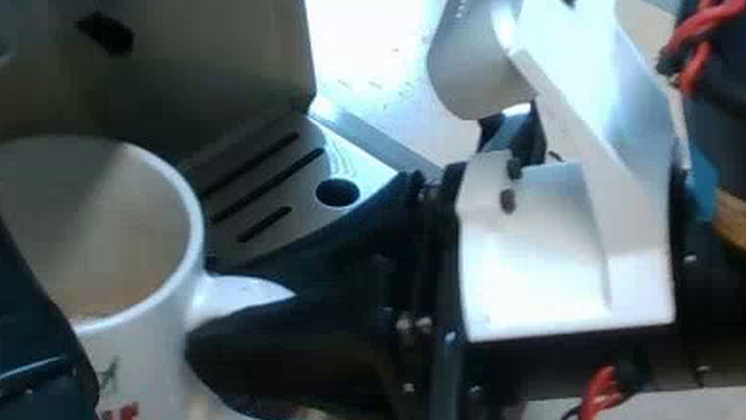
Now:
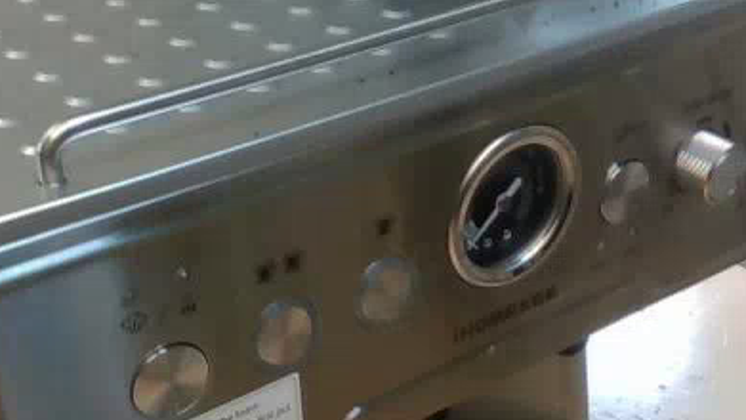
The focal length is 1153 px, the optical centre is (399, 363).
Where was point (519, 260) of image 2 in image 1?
out of view
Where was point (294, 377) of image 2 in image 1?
out of view
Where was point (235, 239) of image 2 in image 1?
out of view
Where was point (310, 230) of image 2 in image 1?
out of view
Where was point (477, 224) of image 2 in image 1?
out of view
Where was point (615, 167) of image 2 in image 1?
out of view
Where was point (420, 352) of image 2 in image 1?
out of view
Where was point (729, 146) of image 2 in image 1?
out of view
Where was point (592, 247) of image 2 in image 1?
out of view
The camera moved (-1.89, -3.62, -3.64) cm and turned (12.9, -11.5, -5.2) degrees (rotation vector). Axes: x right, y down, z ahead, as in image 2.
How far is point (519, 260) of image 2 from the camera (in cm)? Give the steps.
Same point in image 1: out of view, so can't triangulate
Depth by eye ≈ 31.9 cm
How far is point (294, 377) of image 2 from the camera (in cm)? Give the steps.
Same point in image 1: out of view, so can't triangulate
Depth by eye ≈ 28.4 cm
